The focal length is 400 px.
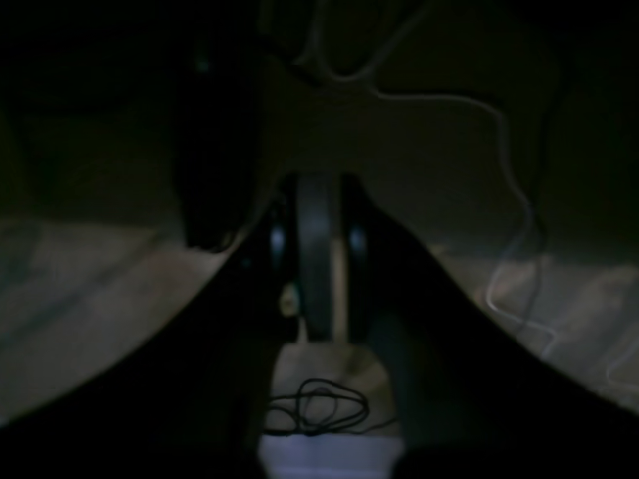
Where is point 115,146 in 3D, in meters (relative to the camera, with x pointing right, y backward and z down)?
(-0.337, -0.664, -0.154)

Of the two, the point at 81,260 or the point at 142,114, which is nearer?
the point at 142,114

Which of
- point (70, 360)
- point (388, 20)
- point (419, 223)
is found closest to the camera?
point (388, 20)

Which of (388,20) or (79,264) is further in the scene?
(79,264)

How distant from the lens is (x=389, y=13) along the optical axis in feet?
1.848

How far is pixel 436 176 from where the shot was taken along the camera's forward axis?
685 millimetres

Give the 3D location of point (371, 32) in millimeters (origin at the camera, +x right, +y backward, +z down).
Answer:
(77, -574, -304)

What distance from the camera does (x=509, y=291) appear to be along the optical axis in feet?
2.692

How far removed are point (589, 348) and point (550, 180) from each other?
18.65 inches

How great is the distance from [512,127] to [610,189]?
0.234 meters

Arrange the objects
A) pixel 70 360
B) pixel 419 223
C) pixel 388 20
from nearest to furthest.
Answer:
pixel 388 20 → pixel 419 223 → pixel 70 360

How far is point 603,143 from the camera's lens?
649 millimetres

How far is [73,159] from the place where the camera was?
675 millimetres

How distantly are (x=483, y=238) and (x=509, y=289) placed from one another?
0.152 meters

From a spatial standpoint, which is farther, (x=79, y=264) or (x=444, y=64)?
(x=79, y=264)

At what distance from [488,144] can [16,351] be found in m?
1.081

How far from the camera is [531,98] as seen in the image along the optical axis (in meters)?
0.618

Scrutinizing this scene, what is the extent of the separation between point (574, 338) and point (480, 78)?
652 mm

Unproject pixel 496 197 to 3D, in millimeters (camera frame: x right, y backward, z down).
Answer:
(325, -709, -78)

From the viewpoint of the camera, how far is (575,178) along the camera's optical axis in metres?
0.688

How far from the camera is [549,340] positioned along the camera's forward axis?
34.94 inches

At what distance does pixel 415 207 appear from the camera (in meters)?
0.714

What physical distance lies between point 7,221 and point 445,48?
2.677ft
